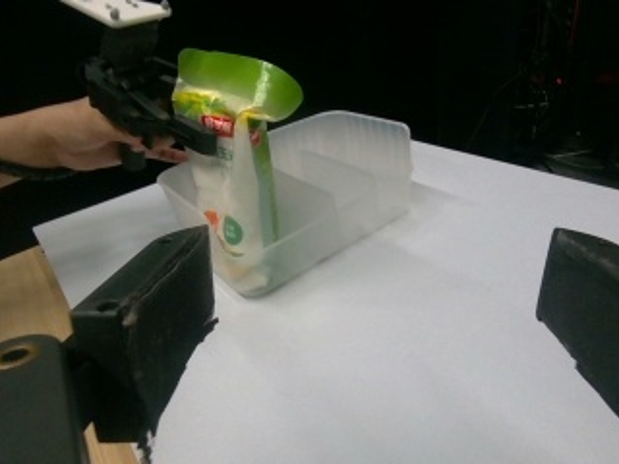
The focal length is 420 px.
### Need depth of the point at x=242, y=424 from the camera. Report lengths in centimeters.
Roughly 27.3 centimeters.

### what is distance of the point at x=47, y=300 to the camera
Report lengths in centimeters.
Somewhere near 43.1 centimeters.

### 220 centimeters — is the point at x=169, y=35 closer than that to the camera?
yes

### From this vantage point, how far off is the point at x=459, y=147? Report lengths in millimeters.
Maybe 1821 millimeters.

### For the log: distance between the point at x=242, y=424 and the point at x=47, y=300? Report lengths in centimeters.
Estimated: 27.4 centimeters.

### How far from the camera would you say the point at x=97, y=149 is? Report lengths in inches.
16.6 inches or so.

